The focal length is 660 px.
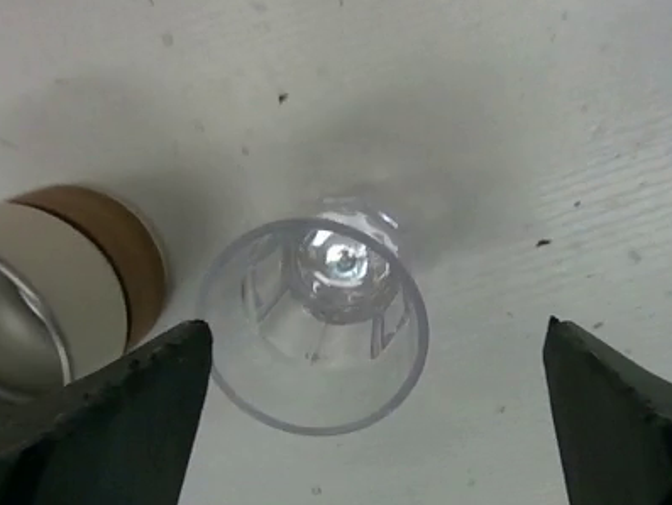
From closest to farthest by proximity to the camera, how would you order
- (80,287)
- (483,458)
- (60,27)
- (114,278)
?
(80,287)
(114,278)
(60,27)
(483,458)

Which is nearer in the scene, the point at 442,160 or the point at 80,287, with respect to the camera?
the point at 80,287

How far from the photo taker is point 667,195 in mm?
221

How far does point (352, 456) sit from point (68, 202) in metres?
0.15

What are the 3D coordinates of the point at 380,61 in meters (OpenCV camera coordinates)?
(0.015, -0.065, 0.226)

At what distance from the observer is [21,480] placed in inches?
3.38

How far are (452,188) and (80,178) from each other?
13.9 centimetres

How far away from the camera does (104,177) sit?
256mm

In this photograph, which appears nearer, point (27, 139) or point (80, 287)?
point (80, 287)

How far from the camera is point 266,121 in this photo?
9.41 inches

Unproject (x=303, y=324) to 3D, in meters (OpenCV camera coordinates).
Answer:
(-0.012, 0.028, 0.261)

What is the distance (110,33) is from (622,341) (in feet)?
0.71

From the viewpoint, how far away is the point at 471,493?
0.890 ft

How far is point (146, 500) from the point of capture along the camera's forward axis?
124mm

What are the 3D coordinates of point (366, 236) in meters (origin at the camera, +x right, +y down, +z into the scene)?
(0.012, -0.006, 0.245)

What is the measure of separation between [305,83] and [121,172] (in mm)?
78

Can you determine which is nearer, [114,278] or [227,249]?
[114,278]

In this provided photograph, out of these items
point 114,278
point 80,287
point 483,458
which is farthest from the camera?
point 483,458

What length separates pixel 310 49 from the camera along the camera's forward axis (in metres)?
0.23

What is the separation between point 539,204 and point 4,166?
20.0 cm

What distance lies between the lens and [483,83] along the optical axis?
222mm

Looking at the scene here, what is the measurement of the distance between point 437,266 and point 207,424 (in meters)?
0.12

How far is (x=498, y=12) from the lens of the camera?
8.42 inches
